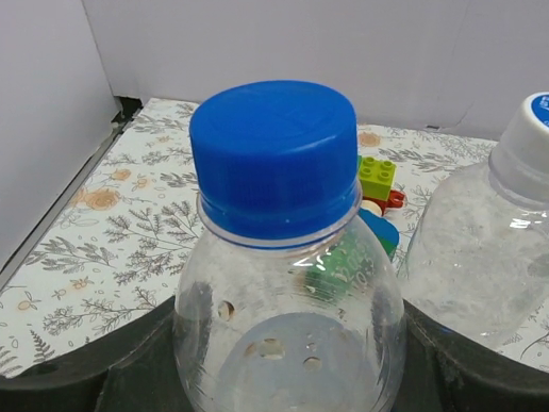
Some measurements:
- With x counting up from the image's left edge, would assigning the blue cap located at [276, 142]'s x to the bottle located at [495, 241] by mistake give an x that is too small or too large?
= too small
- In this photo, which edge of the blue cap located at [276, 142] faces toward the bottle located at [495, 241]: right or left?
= right
